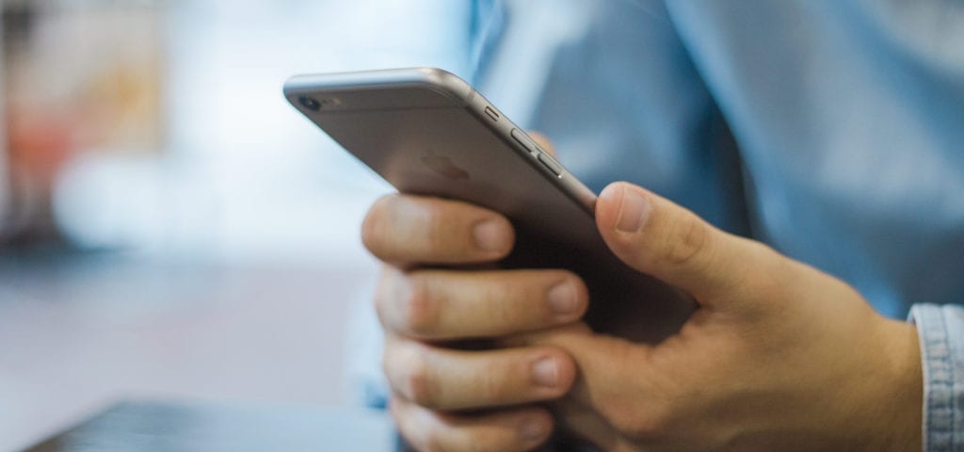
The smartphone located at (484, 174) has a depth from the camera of 0.33 meters.
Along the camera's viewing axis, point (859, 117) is 0.42 meters out.
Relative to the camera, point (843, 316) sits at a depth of 0.35 meters.
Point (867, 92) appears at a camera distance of 0.42 meters.
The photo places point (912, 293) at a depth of 0.43 meters.
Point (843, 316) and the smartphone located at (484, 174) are 0.10 meters apart.
